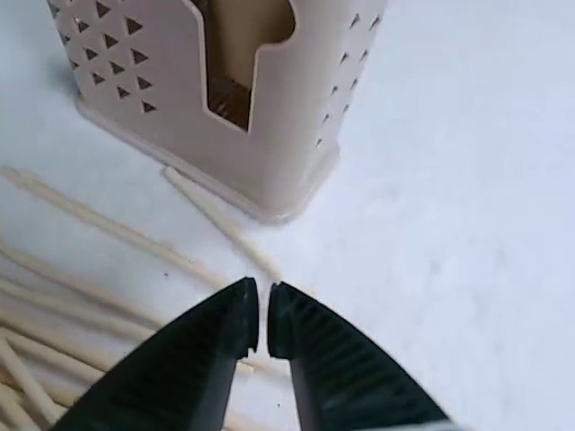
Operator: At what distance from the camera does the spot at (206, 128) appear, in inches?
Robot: About 9.2 inches.
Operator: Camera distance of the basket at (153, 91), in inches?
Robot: Roughly 9.2 inches.
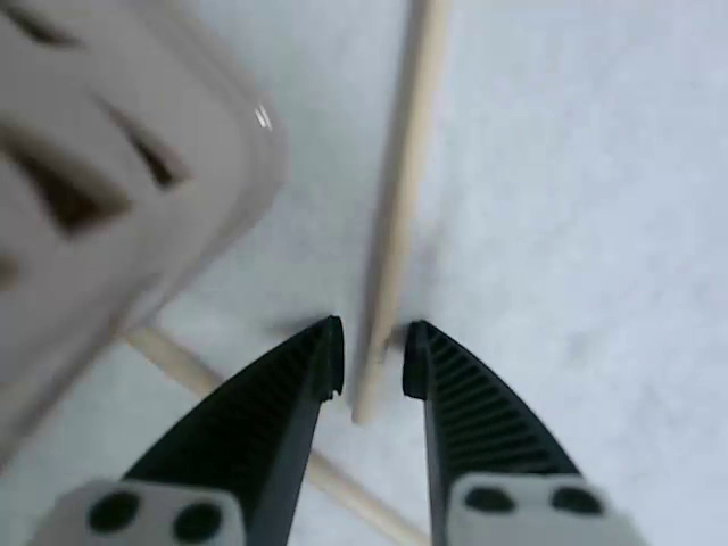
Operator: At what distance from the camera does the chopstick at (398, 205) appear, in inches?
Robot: About 5.4 inches.
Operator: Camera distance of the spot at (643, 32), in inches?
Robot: Roughly 4.7 inches.
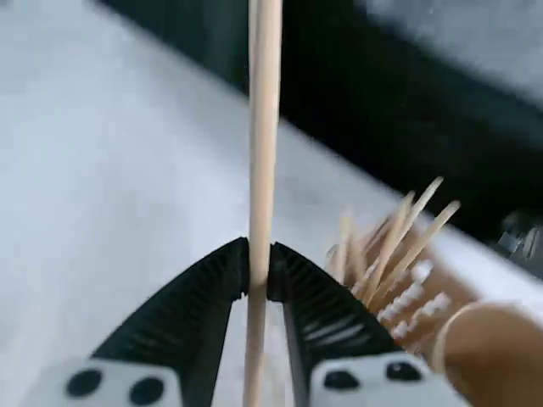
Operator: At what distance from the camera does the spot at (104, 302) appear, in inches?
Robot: About 13.9 inches.
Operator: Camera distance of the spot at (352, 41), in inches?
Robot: Roughly 17.4 inches.
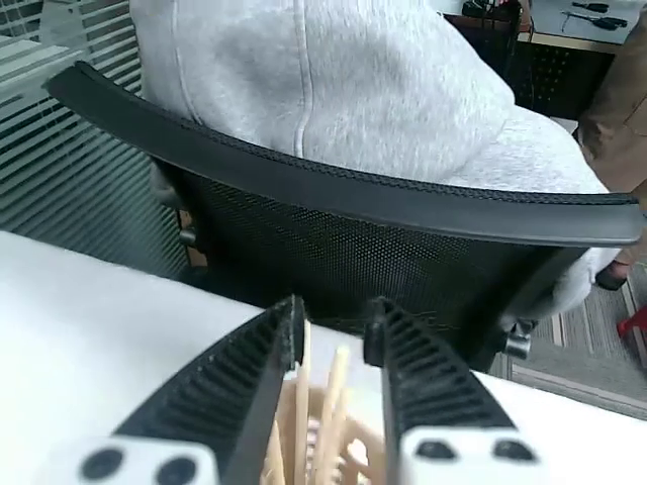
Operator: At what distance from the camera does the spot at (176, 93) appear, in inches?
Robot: About 14.6 inches.
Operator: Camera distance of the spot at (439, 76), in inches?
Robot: Roughly 13.9 inches.
